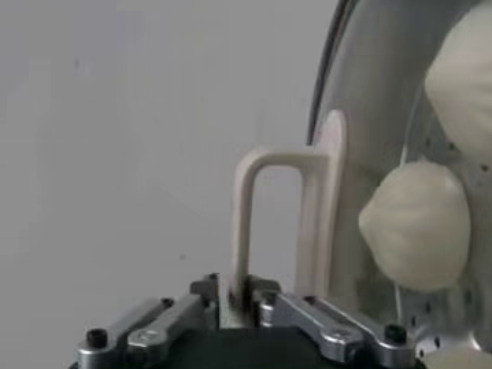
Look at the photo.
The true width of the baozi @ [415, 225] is 5.7 cm.
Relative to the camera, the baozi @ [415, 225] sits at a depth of 24.8 cm.
